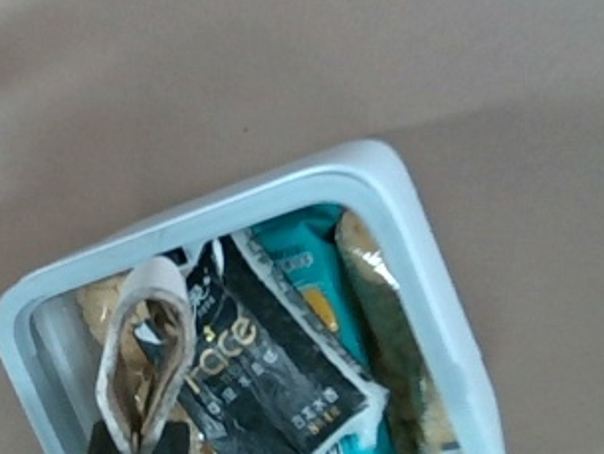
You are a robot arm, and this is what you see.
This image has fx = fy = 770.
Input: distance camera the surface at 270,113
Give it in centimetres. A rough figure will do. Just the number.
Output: 35
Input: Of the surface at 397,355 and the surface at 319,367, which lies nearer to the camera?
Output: surface at 319,367
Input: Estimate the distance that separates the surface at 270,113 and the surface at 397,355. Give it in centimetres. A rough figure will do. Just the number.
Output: 13
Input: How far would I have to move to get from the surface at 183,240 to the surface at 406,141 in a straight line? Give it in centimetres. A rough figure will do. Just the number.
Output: 14
